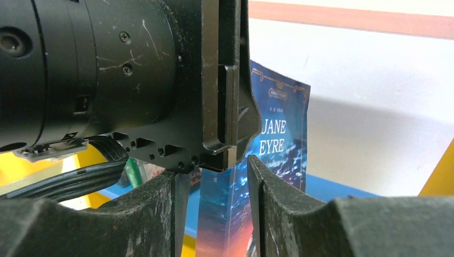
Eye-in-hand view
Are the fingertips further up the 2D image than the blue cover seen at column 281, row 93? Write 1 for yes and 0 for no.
0
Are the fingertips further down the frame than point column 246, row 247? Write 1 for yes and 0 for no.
0
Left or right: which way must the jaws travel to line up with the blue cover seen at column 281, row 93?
right
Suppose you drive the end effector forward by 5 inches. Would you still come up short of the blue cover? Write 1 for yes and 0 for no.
0
